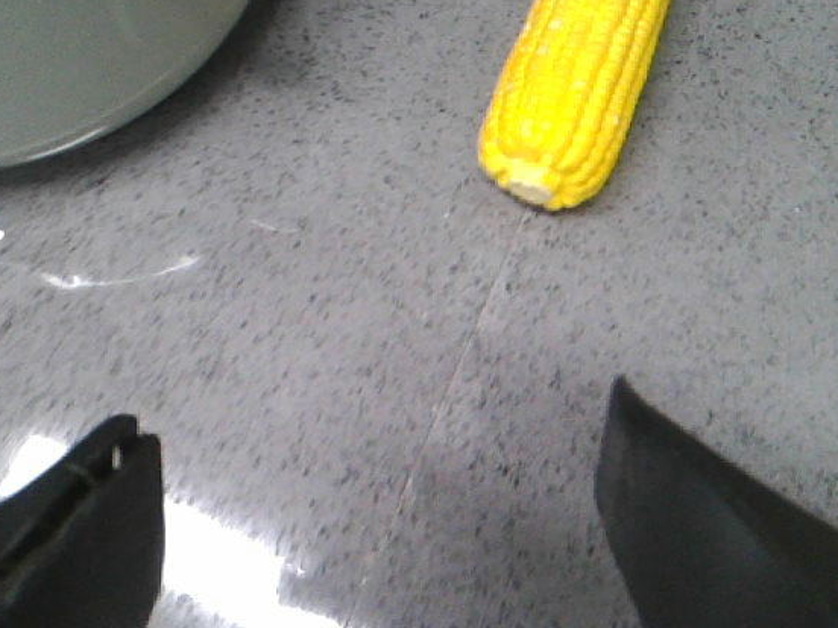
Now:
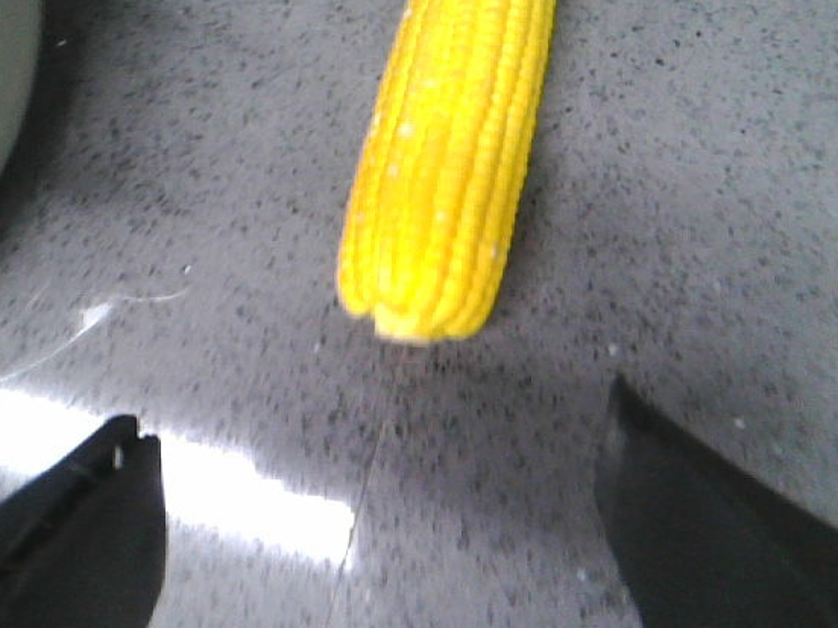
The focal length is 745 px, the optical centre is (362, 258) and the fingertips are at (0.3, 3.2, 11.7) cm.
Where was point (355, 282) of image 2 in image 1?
[499, 133]
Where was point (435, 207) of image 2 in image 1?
[574, 77]
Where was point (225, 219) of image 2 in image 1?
[384, 109]
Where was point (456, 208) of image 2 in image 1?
[590, 81]
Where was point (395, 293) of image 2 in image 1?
[534, 138]
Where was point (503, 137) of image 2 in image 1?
[632, 41]
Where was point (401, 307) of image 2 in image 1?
[537, 150]
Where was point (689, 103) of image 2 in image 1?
[781, 69]
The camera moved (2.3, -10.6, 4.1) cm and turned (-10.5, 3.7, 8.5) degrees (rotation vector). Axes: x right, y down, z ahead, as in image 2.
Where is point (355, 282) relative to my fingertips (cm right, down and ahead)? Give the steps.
Same point in image 1: (499, 133)
Lens distortion: small
Corrected for the turn = (499, 133) rotated by (10.5, -3.7, -8.5) degrees = (424, -28)
Disparity in y = -28 - 282 = -310 px
Pixels from centre = -28 - 258 = -286 px
Depth = (focal length · move down - pixels from centre · move ahead) / disparity = (745 · (-10.6) - (-286) · 4.1) / (-310) = (-7897 - (-1172.6)) / (-310) = -6724.4 / (-310) = 21.7 cm
Right of the camera = (x - centre x) · depth / focal length = (355 - 362) · 21.7 / 745 = -0.2 cm
Down from the camera = (y - centre y) · depth / focal length = (282 - 258) · 21.7 / 745 = 0.7 cm
From the fingertips = (right, down, depth) - fingertips = (-0.2, 0.7, 21.7) - (0.3, 3.2, 11.7) = (-0.5, -2.5, 10.0) cm
Between the fingers? no
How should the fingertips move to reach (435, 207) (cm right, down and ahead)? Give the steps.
Same point in image 1: (574, 77)
Lens distortion: small
Corrected for the turn = (574, 77) rotated by (10.5, -3.7, -8.5) degrees = (495, -100)
Disparity in y = -100 - 207 = -307 px
Pixels from centre = -100 - 258 = -358 px
Depth = (focal length · move down - pixels from centre · move ahead) / disparity = (745 · (-10.6) - (-358) · 4.1) / (-307) = (-7897 - (-1467.8)) / (-307) = -6429.2 / (-307) = 20.9 cm
Right of the camera = (x - centre x) · depth / focal length = (435 - 362) · 20.9 / 745 = 2.0 cm
Down from the camera = (y - centre y) · depth / focal length = (207 - 258) · 20.9 / 745 = -1.4 cm
From the fingertips = (right, down, depth) - fingertips = (2.0, -1.4, 20.9) - (0.3, 3.2, 11.7) = (1.7, -4.6, 9.2) cm
Between the fingers? no
